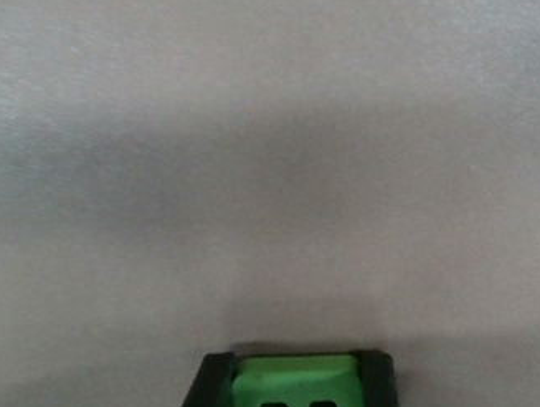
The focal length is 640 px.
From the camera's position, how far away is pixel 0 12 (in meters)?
0.163

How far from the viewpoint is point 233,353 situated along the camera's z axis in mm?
163

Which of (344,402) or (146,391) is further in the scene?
(146,391)

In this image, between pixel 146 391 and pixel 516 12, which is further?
pixel 146 391

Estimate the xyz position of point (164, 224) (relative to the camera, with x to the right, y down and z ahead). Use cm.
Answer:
(-2.6, 0.5, 16.5)

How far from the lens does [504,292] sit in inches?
5.97

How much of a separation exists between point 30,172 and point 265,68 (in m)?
0.066

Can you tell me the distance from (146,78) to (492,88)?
0.275 feet

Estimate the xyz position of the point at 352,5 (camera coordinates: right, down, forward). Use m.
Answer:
(0.019, -0.047, 0.147)

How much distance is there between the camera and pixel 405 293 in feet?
0.513

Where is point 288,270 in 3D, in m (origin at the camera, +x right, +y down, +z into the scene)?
(0.005, 0.016, 0.161)

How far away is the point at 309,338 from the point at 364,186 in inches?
1.61

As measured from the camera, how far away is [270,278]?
0.531ft

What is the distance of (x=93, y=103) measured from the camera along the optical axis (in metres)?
0.163

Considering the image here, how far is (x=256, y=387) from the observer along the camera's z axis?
0.156 metres

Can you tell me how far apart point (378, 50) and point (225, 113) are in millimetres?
40

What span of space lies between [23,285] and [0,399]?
1.28 inches

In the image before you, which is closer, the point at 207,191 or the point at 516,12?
the point at 516,12

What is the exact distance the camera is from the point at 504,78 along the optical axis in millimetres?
143

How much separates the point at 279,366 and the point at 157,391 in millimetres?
36

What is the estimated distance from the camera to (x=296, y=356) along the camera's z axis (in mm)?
162
